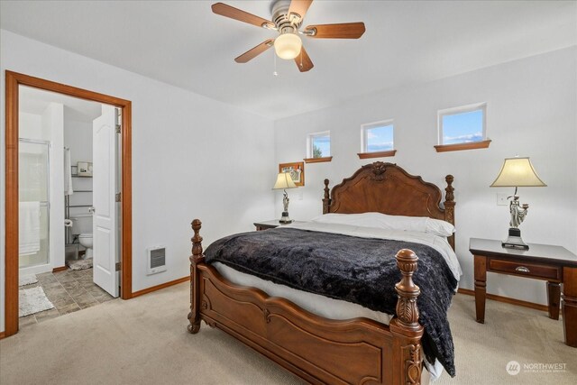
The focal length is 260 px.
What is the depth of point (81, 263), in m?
4.111
